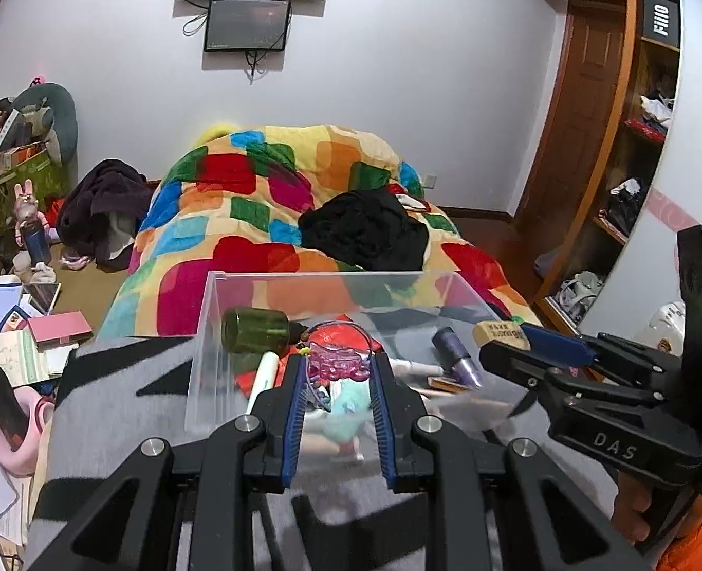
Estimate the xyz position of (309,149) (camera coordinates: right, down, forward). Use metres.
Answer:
(-0.118, -0.388, 0.839)

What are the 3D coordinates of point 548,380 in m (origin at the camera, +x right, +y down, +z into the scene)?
(0.095, 0.045, 0.125)

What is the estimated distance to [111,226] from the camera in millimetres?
698

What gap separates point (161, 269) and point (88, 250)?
50.7cm

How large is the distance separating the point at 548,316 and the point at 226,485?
172.6 centimetres

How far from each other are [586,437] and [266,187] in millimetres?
804

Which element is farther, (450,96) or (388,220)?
(450,96)

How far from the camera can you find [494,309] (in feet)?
1.416

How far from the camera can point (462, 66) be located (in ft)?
5.043

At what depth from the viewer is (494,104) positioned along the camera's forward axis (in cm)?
176.1

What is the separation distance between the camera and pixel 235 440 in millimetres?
70

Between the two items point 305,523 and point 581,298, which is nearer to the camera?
point 305,523

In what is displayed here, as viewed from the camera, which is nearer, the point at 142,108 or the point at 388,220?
the point at 388,220

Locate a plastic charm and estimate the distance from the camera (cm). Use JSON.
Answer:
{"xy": [337, 367], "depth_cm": 13.0}

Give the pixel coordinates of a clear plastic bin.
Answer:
(217, 323)

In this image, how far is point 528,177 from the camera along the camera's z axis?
2.127 m

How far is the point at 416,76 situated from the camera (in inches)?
60.38

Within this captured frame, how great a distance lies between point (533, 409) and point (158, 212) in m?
0.824

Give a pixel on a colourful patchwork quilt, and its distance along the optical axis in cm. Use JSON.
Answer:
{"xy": [258, 199], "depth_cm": 73.6}

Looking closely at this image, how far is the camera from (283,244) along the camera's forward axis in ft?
1.968
